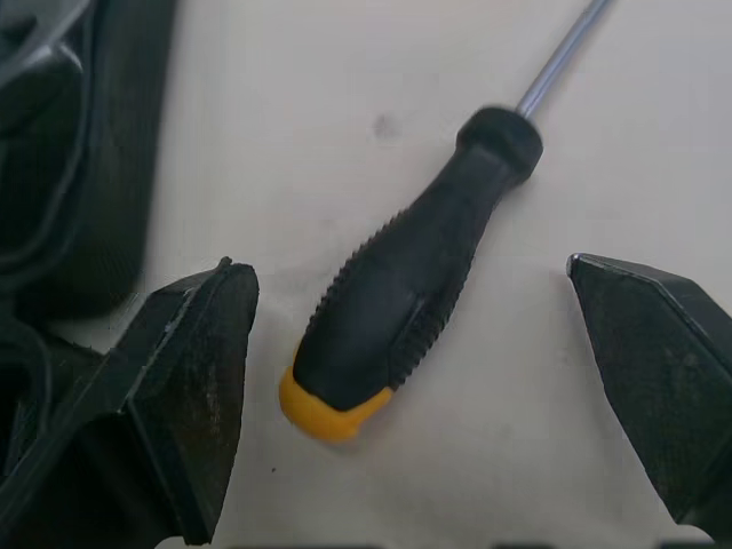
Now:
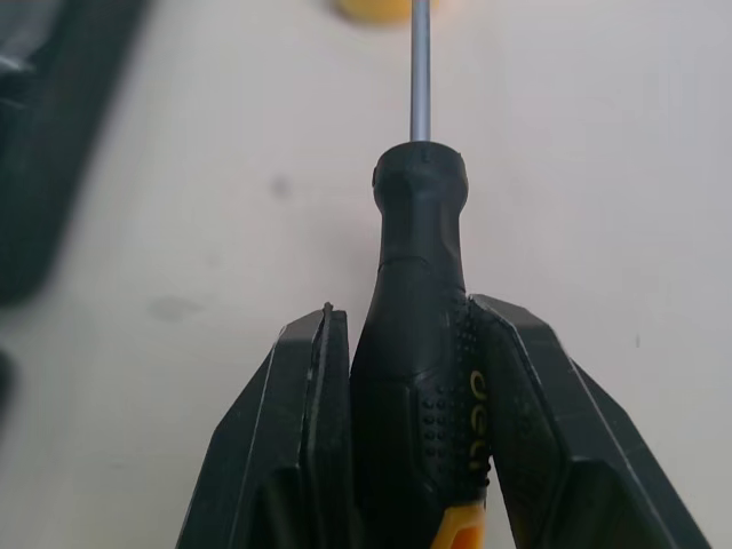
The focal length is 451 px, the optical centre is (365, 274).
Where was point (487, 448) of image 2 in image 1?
on the gripper
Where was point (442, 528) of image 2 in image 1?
on the gripper
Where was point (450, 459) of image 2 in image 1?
on the gripper
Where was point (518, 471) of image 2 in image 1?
on the gripper
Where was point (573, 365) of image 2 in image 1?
on the gripper
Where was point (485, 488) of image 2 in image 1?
on the gripper
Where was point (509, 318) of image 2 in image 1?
on the gripper
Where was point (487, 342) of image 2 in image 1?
on the gripper
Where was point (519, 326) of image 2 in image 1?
on the gripper
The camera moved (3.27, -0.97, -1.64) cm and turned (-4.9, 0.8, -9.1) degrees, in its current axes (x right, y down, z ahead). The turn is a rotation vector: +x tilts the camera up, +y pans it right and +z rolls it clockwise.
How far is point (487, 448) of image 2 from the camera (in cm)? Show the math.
Same point in image 1: it moves with the camera, so can't triangulate
Depth ≈ 7.7 cm
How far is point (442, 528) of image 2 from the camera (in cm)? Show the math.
Same point in image 1: it moves with the camera, so can't triangulate
Depth ≈ 7.0 cm
